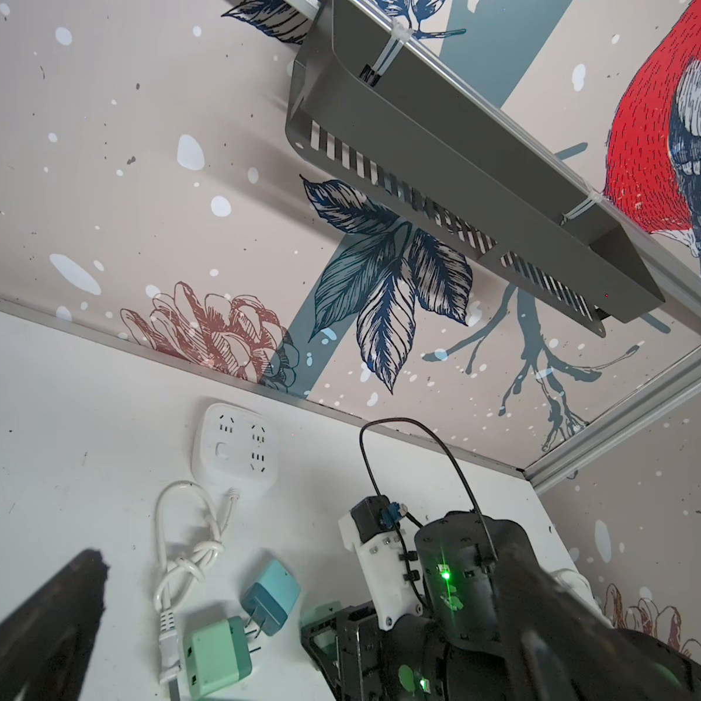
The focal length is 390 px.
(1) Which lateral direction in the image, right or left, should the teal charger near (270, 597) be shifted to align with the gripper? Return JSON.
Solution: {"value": "right"}
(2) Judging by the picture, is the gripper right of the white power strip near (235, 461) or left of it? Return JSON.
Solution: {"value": "right"}
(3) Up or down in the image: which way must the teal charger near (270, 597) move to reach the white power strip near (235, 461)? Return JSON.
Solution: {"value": "up"}
